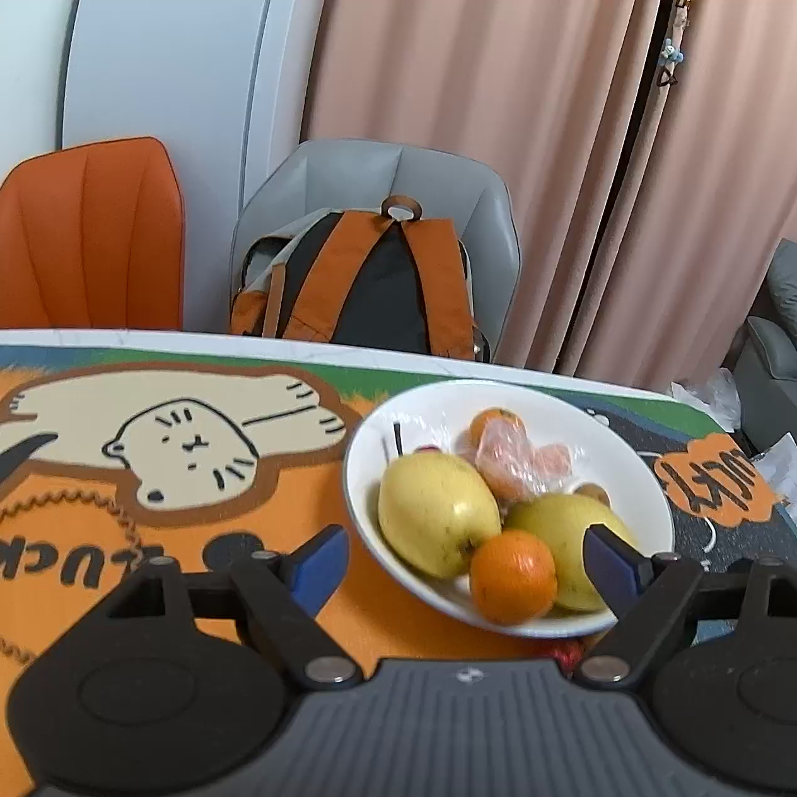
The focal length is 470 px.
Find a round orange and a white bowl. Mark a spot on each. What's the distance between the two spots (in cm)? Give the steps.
Round orange: at (512, 573), depth ~ 18.9 cm
White bowl: at (436, 413), depth ~ 32.5 cm
Offset in the image plane ~ 8.0 cm
Depth offset = 32.5 - 18.9 = 13.6 cm
Straight-line distance = sqrt(offset in the image plane**2 + depth offset**2) = sqrt(8.0**2 + 13.6**2) = 15.8 cm
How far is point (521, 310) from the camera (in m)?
1.582
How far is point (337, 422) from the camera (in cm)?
34.0
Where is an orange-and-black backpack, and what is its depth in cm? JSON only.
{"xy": [362, 277], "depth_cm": 61.7}
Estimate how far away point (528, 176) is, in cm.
129.5
